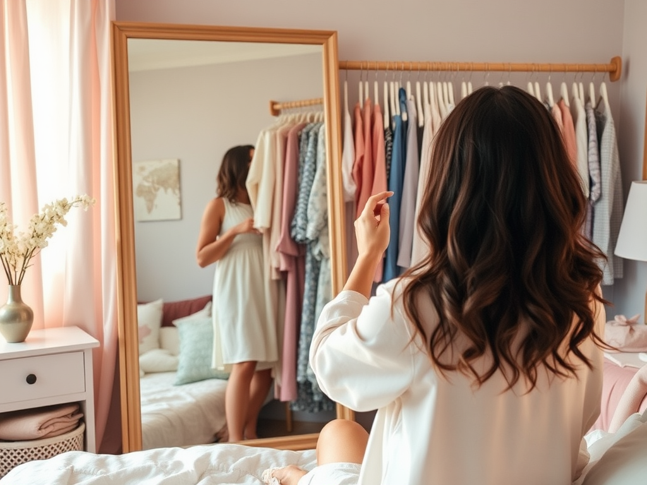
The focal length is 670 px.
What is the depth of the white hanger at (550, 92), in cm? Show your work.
Edges: (547, 81), (552, 107)
True span ≈ 11.9 cm
Span in pixels = √((552 − 547)² + (107 − 81)²) = 26 px
Depth = focal length × true span / span in pixels = 670 × 11.9 / 26 = 306.7 cm
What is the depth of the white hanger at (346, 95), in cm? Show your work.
Edges: (345, 80), (346, 110)
True span ≈ 13.2 cm
Span in pixels = √((346 − 345)² + (110 − 80)²) = 30 px
Depth = focal length × true span / span in pixels = 670 × 13.2 / 30 = 294.8 cm
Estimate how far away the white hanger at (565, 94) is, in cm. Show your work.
Edges: (563, 81), (567, 106)
True span ≈ 11.2 cm
Span in pixels = √((567 − 563)² + (106 − 81)²) = 25 px
Depth = focal length × true span / span in pixels = 670 × 11.2 / 25 = 300.2 cm
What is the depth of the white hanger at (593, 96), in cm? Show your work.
Edges: (590, 81), (593, 108)
True span ≈ 12.4 cm
Span in pixels = √((593 − 590)² + (108 − 81)²) = 27 px
Depth = focal length × true span / span in pixels = 670 × 12.4 / 27 = 307.7 cm
